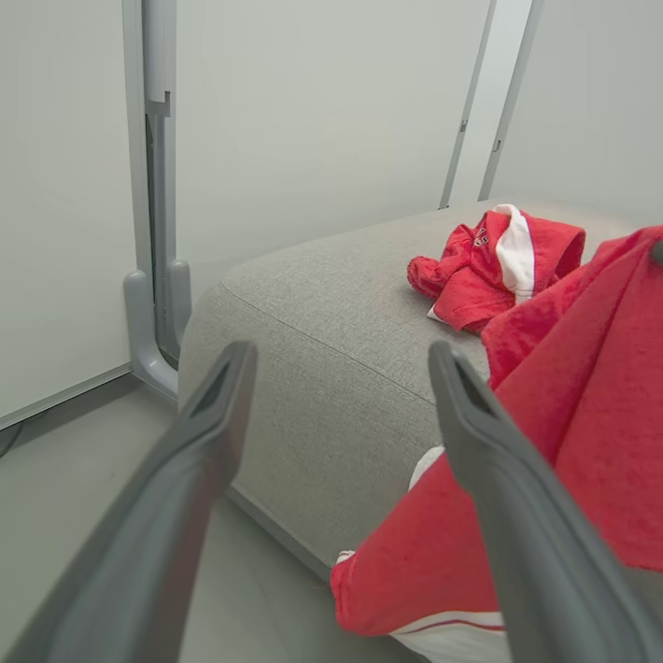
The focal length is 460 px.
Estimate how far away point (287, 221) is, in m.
0.96
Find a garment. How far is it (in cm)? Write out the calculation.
Pixel: (504, 258)
Edge pixels: (435, 300), (555, 222)
Span in pixels = √((555 - 435)² + (300 - 222)²) = 143 px
Real span ≈ 13.2 cm
Distance from the camera = focal length × real span / span in pixels = 460 × 13.2 / 143 = 42.5 cm
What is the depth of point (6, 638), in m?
0.46
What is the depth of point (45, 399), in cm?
66.5
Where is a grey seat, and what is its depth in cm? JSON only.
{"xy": [322, 302], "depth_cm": 46.1}
